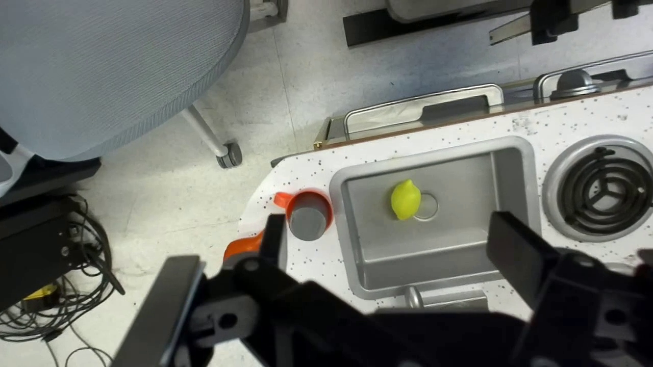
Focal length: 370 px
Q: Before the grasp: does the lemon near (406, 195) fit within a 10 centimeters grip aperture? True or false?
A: true
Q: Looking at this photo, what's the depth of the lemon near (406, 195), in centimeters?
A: About 51 centimeters.
